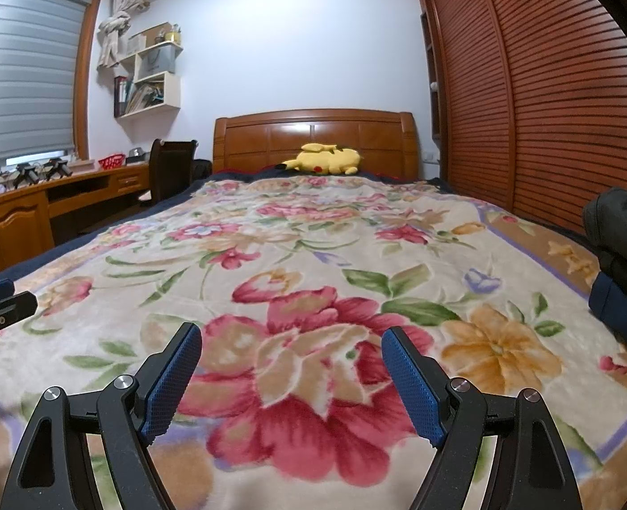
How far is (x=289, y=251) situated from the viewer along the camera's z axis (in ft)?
1.772

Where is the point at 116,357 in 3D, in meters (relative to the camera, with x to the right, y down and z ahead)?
(-0.209, 0.112, 0.224)

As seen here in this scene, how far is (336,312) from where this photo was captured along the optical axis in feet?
1.088

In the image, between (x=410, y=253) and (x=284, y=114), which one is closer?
(x=410, y=253)

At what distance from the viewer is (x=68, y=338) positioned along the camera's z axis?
0.234 meters

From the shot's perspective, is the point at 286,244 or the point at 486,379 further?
the point at 286,244

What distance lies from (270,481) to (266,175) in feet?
5.279

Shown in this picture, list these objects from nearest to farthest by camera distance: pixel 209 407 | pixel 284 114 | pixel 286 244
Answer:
pixel 209 407, pixel 286 244, pixel 284 114

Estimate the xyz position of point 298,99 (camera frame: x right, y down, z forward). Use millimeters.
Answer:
(-92, -1106, 1736)

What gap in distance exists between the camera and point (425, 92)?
5.376 ft

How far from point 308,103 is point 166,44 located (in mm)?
1241

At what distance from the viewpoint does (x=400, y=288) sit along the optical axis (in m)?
0.382

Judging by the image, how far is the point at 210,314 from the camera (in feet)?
1.071

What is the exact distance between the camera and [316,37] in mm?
1560

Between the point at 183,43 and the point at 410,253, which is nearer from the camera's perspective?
the point at 410,253

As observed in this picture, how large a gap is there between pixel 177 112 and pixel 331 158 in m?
1.321

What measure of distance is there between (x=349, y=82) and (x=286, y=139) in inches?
24.84

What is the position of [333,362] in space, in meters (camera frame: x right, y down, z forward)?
(0.020, 0.101, 0.245)

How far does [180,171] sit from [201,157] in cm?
58.6

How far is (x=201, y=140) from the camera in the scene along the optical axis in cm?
186.6

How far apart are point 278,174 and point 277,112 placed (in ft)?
1.817

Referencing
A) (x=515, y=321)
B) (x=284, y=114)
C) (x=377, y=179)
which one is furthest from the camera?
(x=284, y=114)

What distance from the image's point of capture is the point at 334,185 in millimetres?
1439
